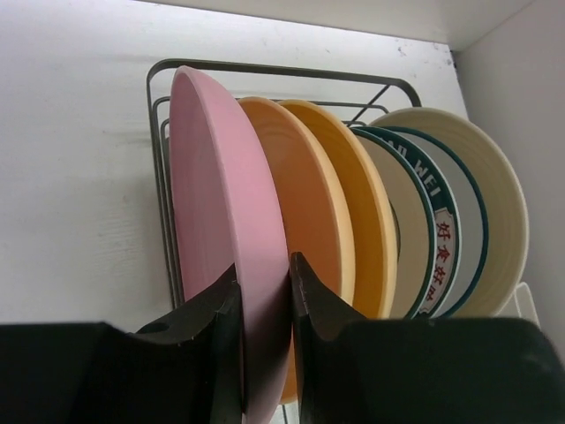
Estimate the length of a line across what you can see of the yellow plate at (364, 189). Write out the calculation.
Physical size ≈ 12.2 cm
Edges: (318, 106), (391, 307)
Apparent size = √((391 - 318)² + (307 - 106)²) = 214 px
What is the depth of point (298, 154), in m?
0.185
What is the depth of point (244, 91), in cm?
38.8
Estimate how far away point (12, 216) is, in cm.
27.7
